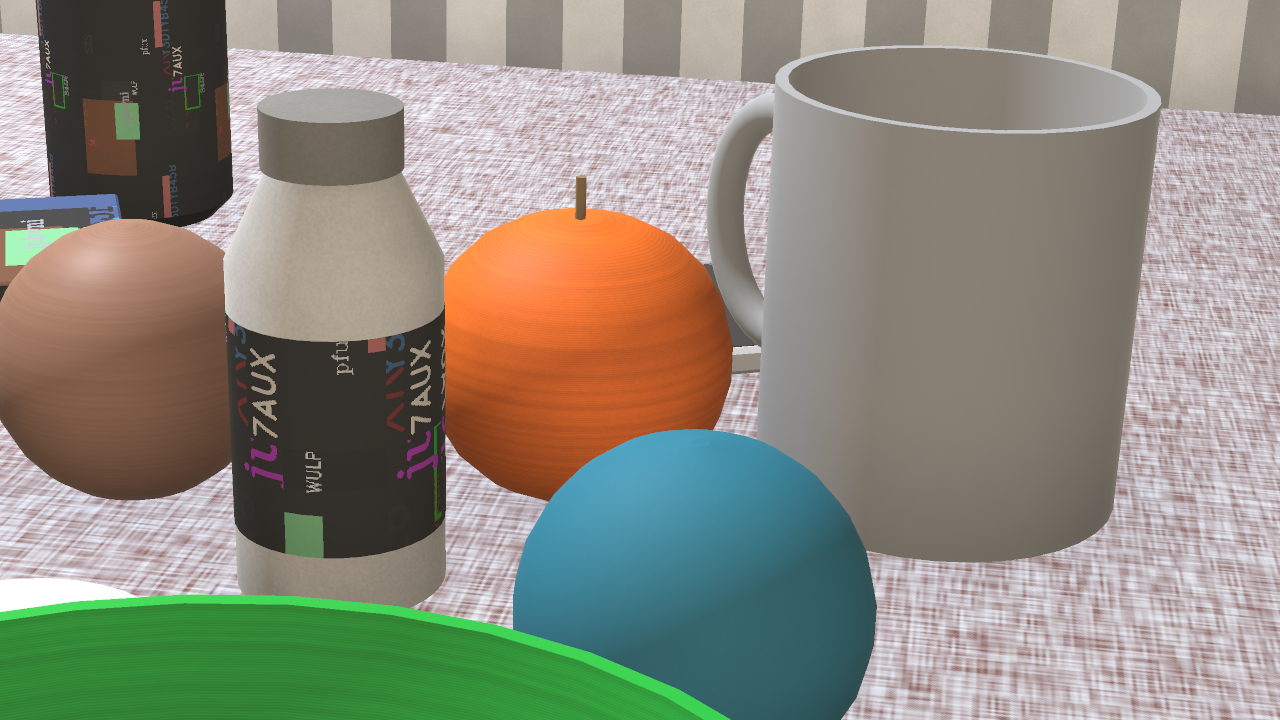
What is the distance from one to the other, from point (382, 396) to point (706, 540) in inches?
4.07

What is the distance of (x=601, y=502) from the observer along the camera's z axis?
363 mm

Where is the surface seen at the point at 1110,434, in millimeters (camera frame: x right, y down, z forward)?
(111, 18, 490)

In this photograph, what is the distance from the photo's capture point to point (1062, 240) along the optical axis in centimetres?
45.6

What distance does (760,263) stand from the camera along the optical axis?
68.7 centimetres

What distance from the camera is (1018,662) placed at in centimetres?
43.6

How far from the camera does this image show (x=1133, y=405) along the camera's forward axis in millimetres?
576

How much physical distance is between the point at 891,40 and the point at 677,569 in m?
0.60

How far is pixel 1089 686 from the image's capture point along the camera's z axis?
0.43 metres

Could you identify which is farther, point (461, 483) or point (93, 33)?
point (93, 33)

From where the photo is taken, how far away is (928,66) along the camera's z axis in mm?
527

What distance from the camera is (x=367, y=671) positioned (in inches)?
12.79

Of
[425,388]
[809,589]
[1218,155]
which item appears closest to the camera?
[809,589]

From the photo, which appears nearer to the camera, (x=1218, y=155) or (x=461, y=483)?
(x=461, y=483)

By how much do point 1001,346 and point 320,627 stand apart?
194 mm

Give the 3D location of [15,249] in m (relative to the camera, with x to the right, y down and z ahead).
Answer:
(-0.177, -0.031, 0.590)

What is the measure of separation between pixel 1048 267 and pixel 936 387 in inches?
1.43
